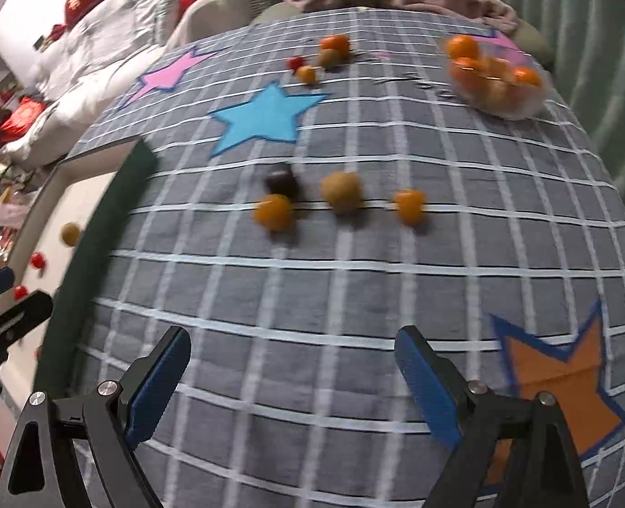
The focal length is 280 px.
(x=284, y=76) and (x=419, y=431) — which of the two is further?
(x=284, y=76)

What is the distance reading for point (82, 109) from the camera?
0.968 m

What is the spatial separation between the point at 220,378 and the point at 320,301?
7.1 centimetres

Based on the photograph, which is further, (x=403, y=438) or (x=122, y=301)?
(x=122, y=301)

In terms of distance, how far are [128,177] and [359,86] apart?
242 millimetres

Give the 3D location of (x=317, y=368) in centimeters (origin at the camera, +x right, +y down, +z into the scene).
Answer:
(0.3, 5.9, 13.5)

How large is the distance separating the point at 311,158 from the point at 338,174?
5.0 cm

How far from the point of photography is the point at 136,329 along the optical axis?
16.1 cm

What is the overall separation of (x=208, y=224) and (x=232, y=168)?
5.6 cm

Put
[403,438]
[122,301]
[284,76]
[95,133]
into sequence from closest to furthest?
[403,438], [122,301], [284,76], [95,133]

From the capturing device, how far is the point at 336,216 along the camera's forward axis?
0.177 m

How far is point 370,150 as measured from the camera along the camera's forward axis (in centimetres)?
19.9

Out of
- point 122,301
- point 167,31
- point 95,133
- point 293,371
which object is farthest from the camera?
point 167,31

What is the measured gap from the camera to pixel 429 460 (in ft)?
0.334

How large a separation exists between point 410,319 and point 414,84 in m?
0.237

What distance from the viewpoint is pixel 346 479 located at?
0.104 metres

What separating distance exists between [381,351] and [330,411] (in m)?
0.039

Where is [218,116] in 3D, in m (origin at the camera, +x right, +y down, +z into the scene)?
(-0.098, -0.147, 0.262)

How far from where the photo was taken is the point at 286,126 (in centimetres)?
23.1

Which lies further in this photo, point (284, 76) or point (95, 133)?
point (95, 133)

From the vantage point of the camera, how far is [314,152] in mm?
208

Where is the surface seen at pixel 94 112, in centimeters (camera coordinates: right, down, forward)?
(-110.6, -74.1, 98.0)

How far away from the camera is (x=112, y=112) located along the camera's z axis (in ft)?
1.218
